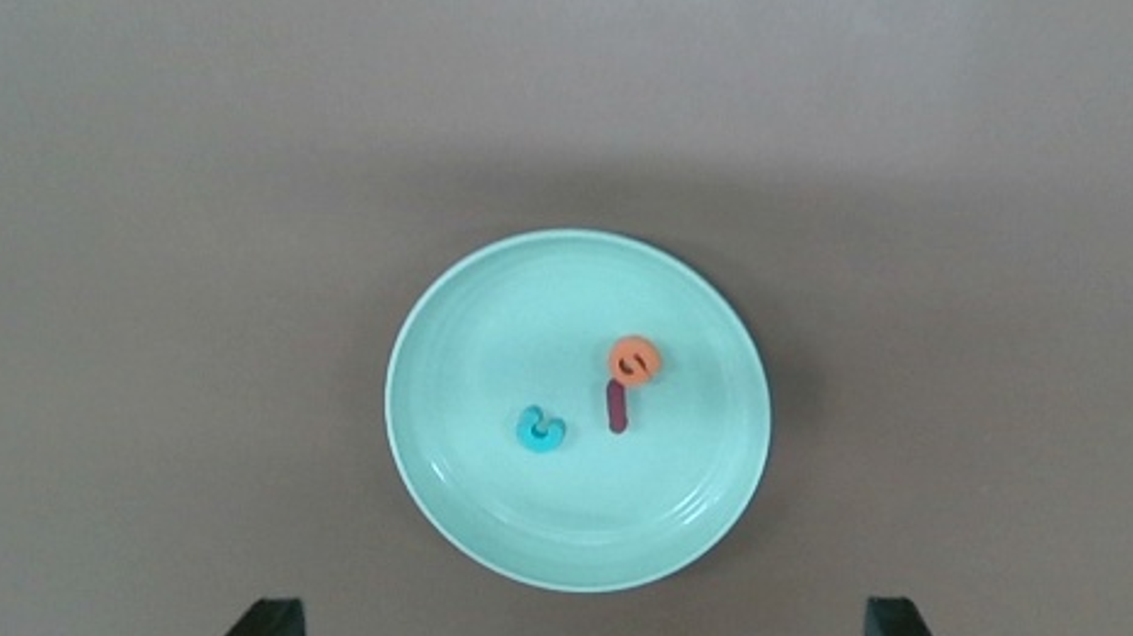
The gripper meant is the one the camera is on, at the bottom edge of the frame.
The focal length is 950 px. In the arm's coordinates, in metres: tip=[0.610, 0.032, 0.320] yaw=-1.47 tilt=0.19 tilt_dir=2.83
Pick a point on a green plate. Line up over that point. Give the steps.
Green plate: pixel (605, 512)
Where the gripper would land: (677, 217)
Error right in the image ≈ -0.039 m
Error up in the image ≈ -0.162 m
Image right, in the arm's axes = (cos(yaw), sin(yaw)) = (cos(-1.47), sin(-1.47)) = (0.101, -0.995)
Image up, in the arm's axes = (-sin(yaw), cos(yaw)) = (0.995, 0.101)
Move = error right * image right + error up * image up = -0.039 * (0.101, -0.995) + (-0.162) * (0.995, 0.101) = (-0.165, 0.022) m
New position = tip + move = (0.610, 0.032) + (-0.165, 0.022) = (0.445, 0.054) m
Distance to move = sqrt((-0.165)^2 + 0.022^2) = 0.166 m
Lined up before moving (within 0.02 m)? 0.166 >= 0.02, so no
